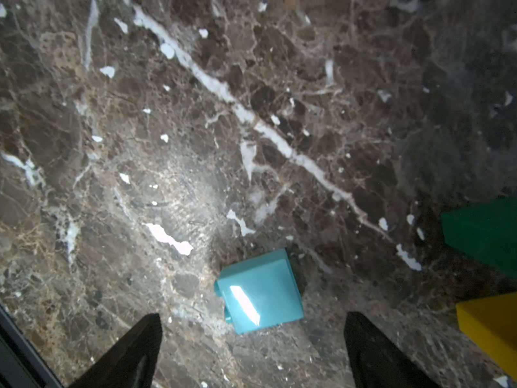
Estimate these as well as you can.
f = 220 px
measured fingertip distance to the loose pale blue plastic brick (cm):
1.9
